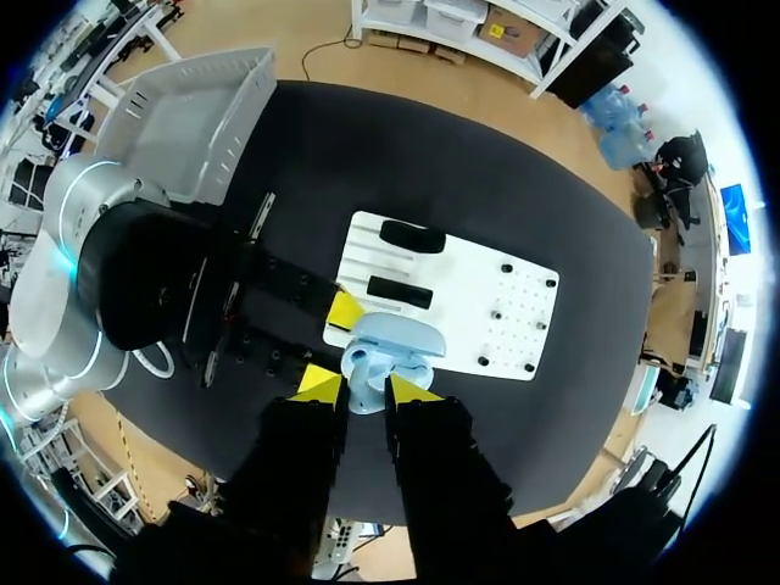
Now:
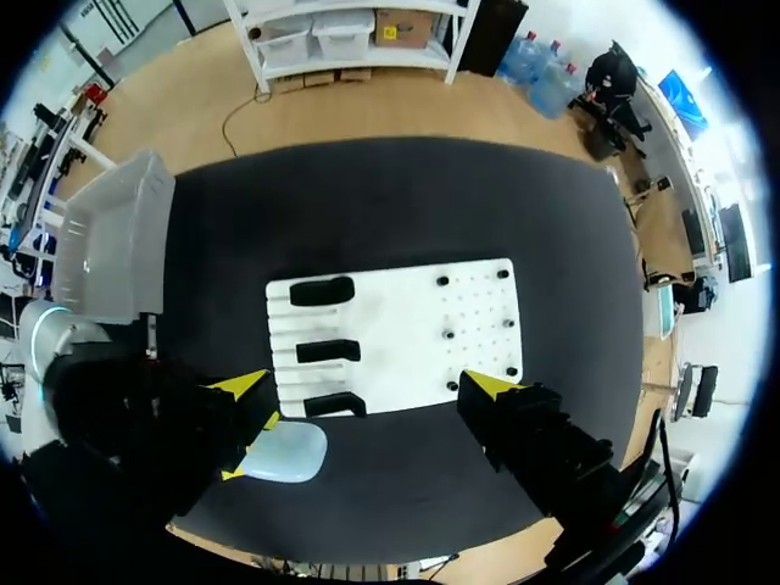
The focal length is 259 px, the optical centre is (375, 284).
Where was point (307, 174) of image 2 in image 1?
[419, 131]
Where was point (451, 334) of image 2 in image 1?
[498, 315]
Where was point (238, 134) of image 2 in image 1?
[317, 68]
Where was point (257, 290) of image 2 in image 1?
[342, 215]
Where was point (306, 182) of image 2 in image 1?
[416, 136]
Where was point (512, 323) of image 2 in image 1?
[543, 327]
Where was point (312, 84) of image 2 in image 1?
[405, 48]
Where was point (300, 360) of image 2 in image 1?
[368, 291]
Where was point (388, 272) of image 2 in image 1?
[466, 243]
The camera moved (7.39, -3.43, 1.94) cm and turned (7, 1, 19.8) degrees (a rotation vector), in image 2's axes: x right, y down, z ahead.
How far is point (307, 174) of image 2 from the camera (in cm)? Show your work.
Match in image 1: (419, 131)
Lens distortion: too large to triangulate
Depth ≈ 30.5 cm
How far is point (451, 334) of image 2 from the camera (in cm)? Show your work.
Match in image 1: (498, 315)
Lens distortion: too large to triangulate
Depth ≈ 27.4 cm
